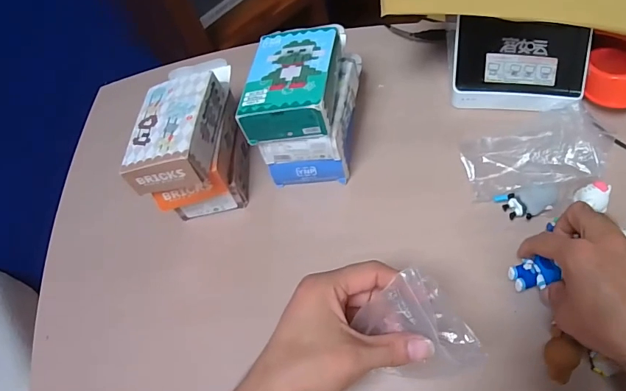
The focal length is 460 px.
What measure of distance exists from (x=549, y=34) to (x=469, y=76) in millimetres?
101

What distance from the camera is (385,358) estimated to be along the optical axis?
29.9 centimetres

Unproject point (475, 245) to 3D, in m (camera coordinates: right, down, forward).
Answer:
(0.155, 0.046, 0.414)

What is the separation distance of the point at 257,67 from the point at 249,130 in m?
0.065

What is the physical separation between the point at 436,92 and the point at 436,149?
0.085 metres

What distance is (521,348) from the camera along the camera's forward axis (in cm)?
35.0

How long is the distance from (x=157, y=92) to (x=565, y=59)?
0.430 meters

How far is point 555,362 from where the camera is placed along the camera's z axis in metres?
0.323

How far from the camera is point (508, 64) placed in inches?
17.84

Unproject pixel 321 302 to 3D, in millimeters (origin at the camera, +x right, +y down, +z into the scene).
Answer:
(5, 74, 310)

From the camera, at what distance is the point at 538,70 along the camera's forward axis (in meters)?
0.449

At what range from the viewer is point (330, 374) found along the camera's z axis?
28.6cm

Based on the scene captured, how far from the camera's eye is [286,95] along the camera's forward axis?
398 millimetres

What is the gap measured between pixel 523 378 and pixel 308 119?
29.5cm

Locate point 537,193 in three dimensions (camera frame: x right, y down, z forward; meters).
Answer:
(0.217, -0.008, 0.407)

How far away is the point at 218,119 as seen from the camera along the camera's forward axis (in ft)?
1.491

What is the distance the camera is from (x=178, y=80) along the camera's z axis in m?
0.449

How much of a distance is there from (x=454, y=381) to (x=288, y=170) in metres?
0.264
